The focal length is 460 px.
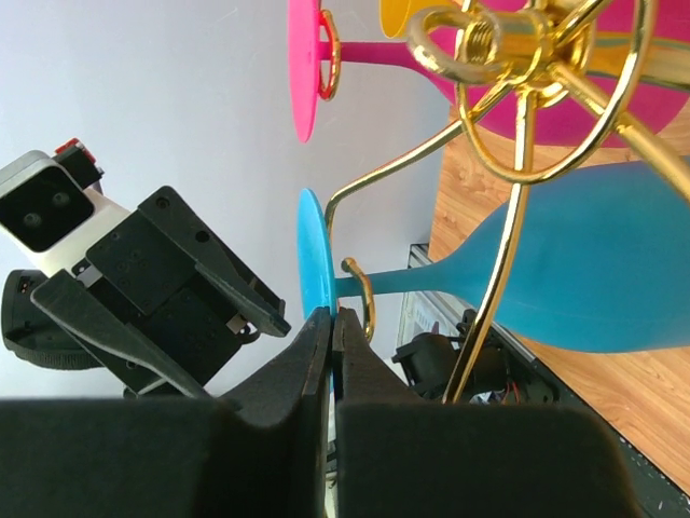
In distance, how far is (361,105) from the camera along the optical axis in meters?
0.729

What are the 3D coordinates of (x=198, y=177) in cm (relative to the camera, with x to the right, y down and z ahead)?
(-21.9, -12.2, 69.9)

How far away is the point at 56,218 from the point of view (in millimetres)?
262

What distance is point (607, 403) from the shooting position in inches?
18.39

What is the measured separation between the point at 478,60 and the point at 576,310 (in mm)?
110

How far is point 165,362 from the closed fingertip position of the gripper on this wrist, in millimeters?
106

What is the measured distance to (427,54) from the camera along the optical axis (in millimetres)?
85

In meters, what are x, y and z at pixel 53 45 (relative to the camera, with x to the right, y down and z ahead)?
(-0.363, -0.265, 0.577)

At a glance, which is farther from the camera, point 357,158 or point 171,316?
point 357,158

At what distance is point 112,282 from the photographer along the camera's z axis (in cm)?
26.1

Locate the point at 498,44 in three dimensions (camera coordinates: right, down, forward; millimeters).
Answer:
(28, -40, 84)

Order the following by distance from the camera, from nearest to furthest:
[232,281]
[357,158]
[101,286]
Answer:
[232,281] < [101,286] < [357,158]

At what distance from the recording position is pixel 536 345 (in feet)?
1.858

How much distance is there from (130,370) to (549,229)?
22.0 cm

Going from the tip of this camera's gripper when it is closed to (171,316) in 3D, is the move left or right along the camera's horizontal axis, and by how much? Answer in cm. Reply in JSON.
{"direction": "left", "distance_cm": 9.7}

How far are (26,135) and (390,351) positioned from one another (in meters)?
0.720

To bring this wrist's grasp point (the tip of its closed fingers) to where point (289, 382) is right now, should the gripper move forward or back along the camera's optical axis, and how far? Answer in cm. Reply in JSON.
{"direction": "back", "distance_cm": 6.5}

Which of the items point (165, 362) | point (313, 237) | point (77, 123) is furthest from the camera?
point (77, 123)

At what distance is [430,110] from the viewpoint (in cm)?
76.7

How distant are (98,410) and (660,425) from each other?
1.659 ft

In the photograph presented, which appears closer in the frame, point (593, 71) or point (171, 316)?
point (593, 71)

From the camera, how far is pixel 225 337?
0.279 m

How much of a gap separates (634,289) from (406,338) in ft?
2.542

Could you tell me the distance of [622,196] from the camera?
6.51 inches

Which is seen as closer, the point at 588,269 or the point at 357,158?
the point at 588,269

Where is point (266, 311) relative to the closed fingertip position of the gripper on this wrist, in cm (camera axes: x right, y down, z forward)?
(-3.5, 0.6, 7.4)

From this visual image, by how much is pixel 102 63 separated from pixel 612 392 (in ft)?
2.347
